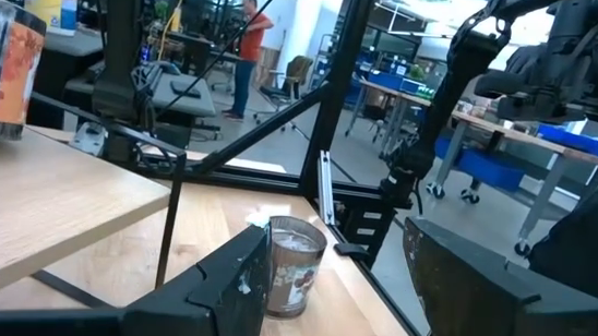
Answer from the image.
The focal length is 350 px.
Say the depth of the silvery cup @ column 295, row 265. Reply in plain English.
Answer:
About 365 mm from the camera.
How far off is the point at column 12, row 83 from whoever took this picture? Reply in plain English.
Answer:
About 228 mm.
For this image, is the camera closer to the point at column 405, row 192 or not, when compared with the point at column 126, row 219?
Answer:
No.
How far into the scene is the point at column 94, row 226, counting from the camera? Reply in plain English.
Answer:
Estimated at 207 mm.
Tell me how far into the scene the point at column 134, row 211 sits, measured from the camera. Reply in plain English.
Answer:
The depth is 237 mm.
